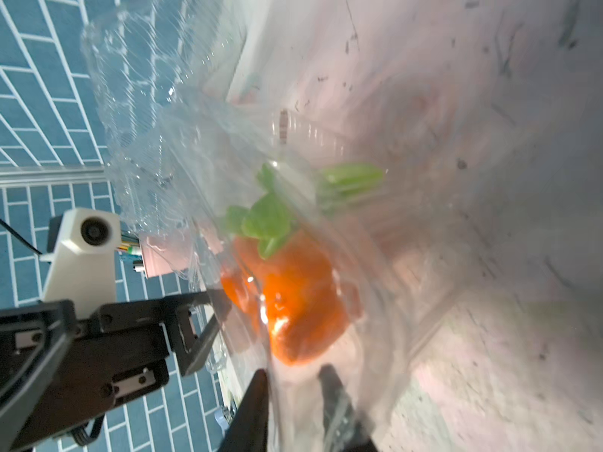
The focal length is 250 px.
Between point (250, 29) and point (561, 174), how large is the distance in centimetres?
24.4

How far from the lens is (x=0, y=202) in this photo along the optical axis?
56.2 centimetres

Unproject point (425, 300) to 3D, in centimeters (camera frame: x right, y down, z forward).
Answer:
(5.7, 3.2, 12.1)

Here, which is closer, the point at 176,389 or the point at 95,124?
the point at 95,124

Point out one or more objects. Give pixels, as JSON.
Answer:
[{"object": "orange", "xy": [296, 313]}]

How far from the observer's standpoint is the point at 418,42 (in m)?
0.11

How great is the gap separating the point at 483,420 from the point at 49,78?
0.64 meters

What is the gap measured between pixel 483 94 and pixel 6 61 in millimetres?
586

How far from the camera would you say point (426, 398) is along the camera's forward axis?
12.7 centimetres

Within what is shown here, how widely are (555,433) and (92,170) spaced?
0.86m

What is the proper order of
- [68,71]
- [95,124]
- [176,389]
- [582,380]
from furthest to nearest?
[176,389] → [95,124] → [68,71] → [582,380]

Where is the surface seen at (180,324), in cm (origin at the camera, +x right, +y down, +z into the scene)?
(-9.2, 7.0, 18.7)

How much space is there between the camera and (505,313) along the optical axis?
0.312ft

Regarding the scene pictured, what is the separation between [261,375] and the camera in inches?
3.41

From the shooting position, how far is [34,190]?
597 millimetres

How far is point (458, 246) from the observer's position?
0.11m

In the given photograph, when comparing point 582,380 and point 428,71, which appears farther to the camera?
point 428,71

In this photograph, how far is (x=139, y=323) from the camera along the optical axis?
0.589 feet
